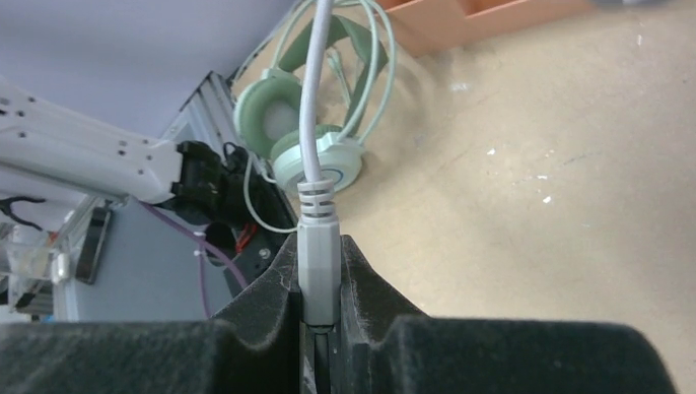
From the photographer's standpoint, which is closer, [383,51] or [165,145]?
[383,51]

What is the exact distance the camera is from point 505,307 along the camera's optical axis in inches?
15.52

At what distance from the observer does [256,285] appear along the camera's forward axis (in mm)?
97

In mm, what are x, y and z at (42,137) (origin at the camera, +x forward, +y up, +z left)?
(367, 52, 266)

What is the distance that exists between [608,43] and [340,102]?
0.968 feet

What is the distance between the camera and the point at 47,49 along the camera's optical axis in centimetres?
60.9

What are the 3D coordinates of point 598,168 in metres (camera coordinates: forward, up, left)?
(0.381, 0.024, -0.211)

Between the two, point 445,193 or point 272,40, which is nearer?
point 445,193

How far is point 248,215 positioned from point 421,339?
566 mm

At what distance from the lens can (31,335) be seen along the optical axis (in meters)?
0.03

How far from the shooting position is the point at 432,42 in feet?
1.61

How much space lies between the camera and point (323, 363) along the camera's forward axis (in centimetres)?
10.1

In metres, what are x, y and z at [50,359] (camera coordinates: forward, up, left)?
(0.031, -0.012, 0.022)

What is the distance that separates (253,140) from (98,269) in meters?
0.51

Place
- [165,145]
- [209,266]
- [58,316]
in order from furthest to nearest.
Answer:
[58,316] → [209,266] → [165,145]

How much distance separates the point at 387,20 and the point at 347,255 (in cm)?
37.2

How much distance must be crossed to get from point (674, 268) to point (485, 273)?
0.14m

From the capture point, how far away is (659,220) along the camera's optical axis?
0.35m

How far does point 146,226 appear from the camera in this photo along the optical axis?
2.496 feet

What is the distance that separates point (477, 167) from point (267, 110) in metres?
0.25

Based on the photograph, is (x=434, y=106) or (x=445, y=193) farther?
(x=434, y=106)

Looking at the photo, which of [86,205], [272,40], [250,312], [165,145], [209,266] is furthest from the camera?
[86,205]

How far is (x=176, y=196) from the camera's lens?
47.2 centimetres
